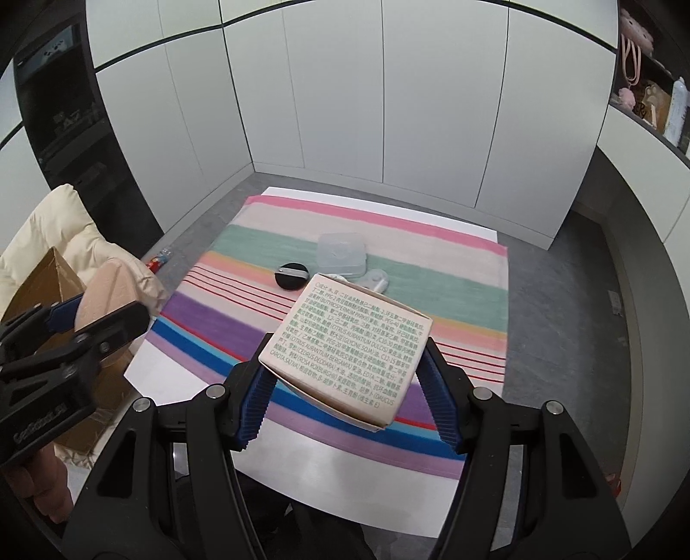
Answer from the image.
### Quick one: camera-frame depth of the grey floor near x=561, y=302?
85.6 cm

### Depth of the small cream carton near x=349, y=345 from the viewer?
8.9 cm

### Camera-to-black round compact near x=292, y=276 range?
42.0 cm

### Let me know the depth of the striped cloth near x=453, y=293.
39.7 cm

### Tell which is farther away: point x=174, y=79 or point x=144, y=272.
Point x=174, y=79

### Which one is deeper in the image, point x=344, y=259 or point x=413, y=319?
Point x=344, y=259

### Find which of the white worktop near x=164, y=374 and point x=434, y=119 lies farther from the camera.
Point x=434, y=119

